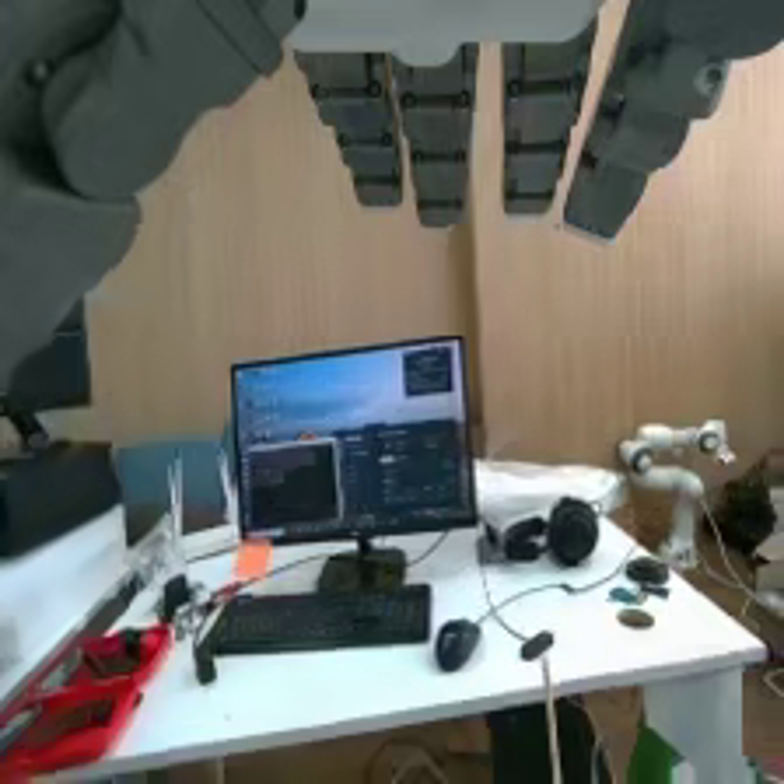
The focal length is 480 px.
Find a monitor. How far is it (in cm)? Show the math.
Position in the image: (355, 439)
Edge pixels: (236, 448), (467, 432)
Apparent span = sqrt((467 - 236)**2 + (448 - 432)**2) = 232 px
Physical span ~ 53.1 cm
Distance from the camera = focal length * physical span / apparent span = 480 * 53.1 / 232 = 109.9 cm
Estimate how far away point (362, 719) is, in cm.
71.1
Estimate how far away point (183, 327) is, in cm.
267.6
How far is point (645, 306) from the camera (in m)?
2.678
